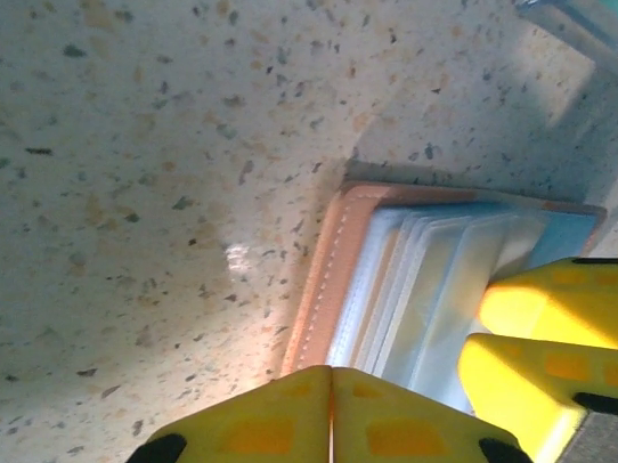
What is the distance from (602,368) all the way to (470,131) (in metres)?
0.07

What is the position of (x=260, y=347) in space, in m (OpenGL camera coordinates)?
(-0.012, -0.029, -0.112)

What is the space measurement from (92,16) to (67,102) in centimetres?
1.2

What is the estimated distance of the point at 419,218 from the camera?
0.11m

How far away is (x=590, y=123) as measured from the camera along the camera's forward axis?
0.17 metres

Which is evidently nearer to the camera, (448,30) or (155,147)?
(155,147)

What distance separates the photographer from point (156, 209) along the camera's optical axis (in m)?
0.08

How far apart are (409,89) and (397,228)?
0.03 metres

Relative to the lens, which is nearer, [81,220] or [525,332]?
[81,220]

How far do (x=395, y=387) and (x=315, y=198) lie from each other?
44 millimetres

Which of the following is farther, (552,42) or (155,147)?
(552,42)

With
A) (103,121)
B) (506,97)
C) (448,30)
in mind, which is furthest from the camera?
(506,97)

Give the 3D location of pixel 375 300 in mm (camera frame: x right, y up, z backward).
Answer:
(18, -19, -120)

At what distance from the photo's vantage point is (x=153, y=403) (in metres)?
0.10

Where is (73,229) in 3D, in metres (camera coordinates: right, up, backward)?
(-0.038, 0.000, -0.073)

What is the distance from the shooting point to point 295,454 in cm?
6.0

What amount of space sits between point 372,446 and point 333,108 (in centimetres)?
6.4

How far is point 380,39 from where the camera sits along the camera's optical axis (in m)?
0.09

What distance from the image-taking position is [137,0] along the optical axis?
0.211 ft

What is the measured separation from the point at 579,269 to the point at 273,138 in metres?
0.12

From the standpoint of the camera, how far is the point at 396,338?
13.0 centimetres

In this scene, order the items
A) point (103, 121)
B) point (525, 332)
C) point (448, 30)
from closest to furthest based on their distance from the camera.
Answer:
1. point (103, 121)
2. point (448, 30)
3. point (525, 332)

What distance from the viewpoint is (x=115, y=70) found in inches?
2.62
